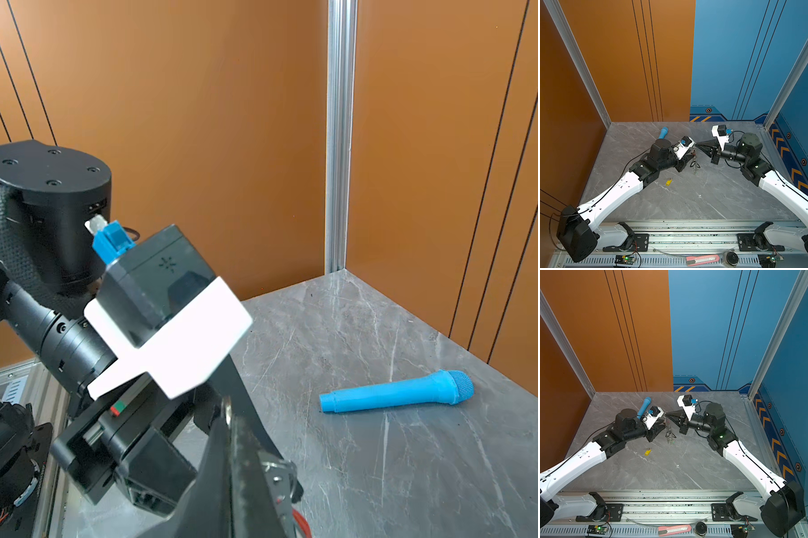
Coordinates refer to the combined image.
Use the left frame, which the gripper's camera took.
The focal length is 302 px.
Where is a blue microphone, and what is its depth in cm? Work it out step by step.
Position in the image: (396, 390)
Edge pixels: (320, 396), (474, 385)
Apparent span = sqrt((474 - 320)^2 + (396 - 385)^2) = 154 px
Real span: about 23.3 cm
Depth = focal length * real span / apparent span = 302 * 23.3 / 154 = 45.7 cm
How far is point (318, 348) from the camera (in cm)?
62.6
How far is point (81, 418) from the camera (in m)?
0.143
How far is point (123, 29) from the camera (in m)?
0.549
